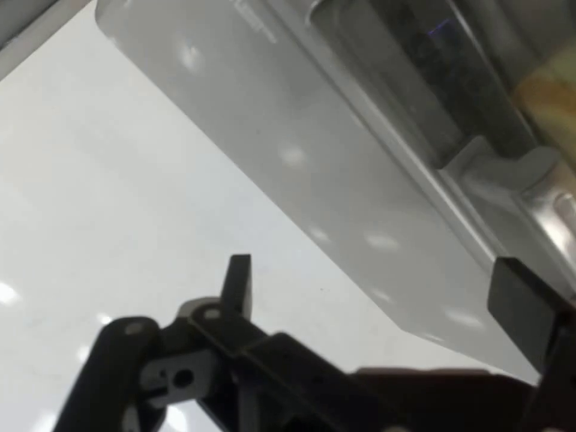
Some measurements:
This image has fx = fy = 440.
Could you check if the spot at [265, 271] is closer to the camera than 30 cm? no
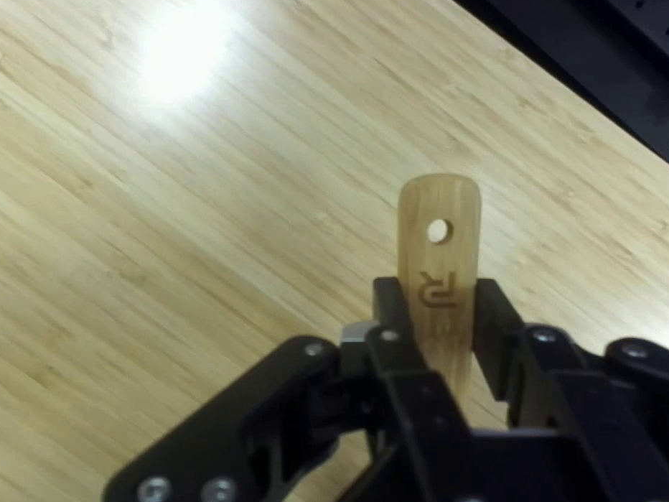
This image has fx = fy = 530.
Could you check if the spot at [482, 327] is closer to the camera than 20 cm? yes
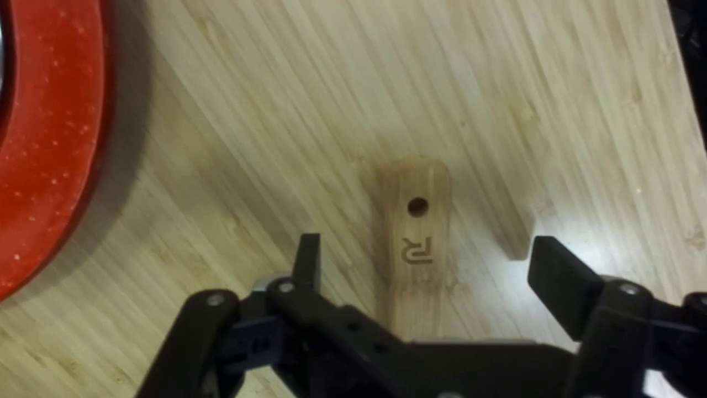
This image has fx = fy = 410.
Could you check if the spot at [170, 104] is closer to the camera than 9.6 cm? no
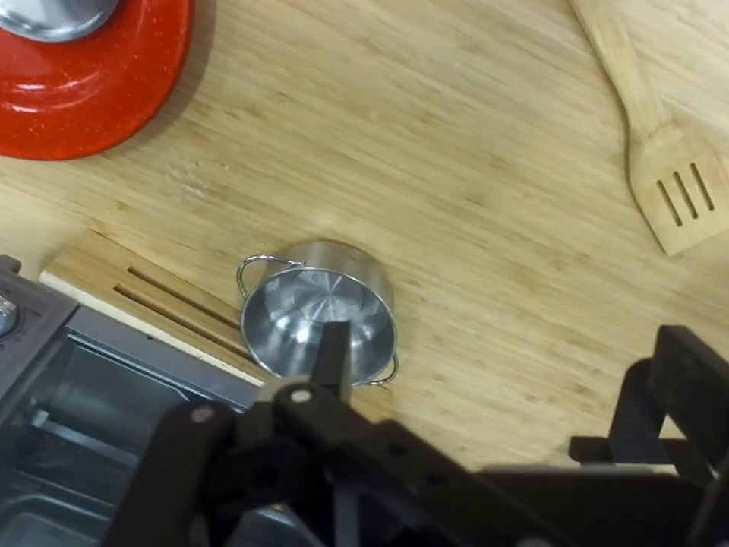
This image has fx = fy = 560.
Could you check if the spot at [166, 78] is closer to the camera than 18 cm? no
